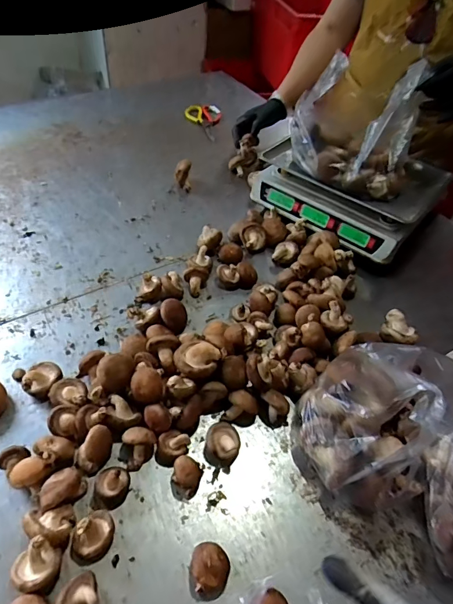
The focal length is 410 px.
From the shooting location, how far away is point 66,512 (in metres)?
0.47

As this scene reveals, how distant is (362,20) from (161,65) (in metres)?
1.36

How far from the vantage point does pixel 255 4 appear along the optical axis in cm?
210.2

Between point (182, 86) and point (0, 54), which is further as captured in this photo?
point (0, 54)

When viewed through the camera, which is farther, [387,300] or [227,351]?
[387,300]

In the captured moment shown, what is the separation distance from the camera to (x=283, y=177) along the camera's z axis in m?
0.88

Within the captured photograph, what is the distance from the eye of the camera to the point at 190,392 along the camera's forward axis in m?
0.55

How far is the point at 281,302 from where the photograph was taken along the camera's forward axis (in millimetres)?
720

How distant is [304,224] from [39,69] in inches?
81.39

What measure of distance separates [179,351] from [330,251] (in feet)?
1.11

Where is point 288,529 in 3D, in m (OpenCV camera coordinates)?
(0.074, 0.270, 0.491)

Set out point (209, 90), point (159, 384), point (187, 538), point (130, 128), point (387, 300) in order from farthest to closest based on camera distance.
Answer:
point (209, 90) → point (130, 128) → point (387, 300) → point (159, 384) → point (187, 538)

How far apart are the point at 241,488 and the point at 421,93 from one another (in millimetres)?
758

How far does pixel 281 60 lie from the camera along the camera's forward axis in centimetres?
172.6

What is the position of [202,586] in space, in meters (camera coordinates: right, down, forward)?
(-0.025, 0.295, 0.428)

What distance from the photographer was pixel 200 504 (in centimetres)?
50.3

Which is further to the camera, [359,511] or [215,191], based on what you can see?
[215,191]

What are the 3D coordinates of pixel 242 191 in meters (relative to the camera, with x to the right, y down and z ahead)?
(0.038, -0.259, 0.974)

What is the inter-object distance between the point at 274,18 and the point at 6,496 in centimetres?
197.7

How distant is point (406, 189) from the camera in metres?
0.82

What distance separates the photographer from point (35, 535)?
42.9 cm

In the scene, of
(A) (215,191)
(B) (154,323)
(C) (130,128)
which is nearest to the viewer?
(B) (154,323)

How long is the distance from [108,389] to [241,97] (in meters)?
1.20
